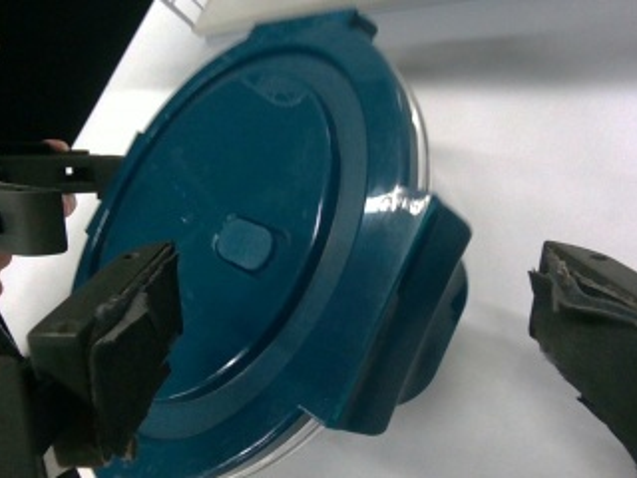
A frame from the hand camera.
how far away is point 58,355 from point 178,126
Use meters.
Answer: 0.121
how far away is point 397,170 from point 180,164
Use meters.
Answer: 0.089
how far away is point 381,457 from point 498,279
Use meters.
Answer: 0.071
Tell me the distance from the viewpoint to point 178,126. Use meters.
Answer: 0.163
Does the gap between the lens and point 498,279 exceed 0.11 meters?
Answer: Yes.
